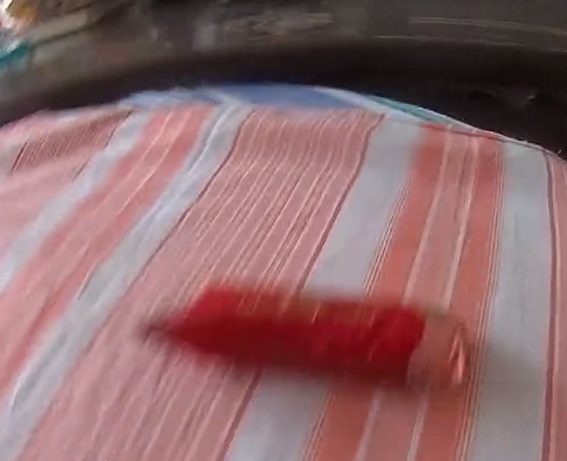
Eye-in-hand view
- I want the depth gap: how far behind pixel column 146, row 319 is pixel column 309, row 20?
- 25.0 centimeters
- Find the depth of pixel column 181, row 447.
- 17.1 centimeters
- Please report how much more distance separates the camera from pixel column 528, row 255 than from pixel column 374, row 430.
- 5.9 centimeters
- Which is at a greater distance from the camera, pixel column 355, row 58 or pixel column 73, row 451?
- Pixel column 355, row 58
- how far is pixel column 355, row 58 from pixel column 309, row 20 in real life
- 9.6 centimeters
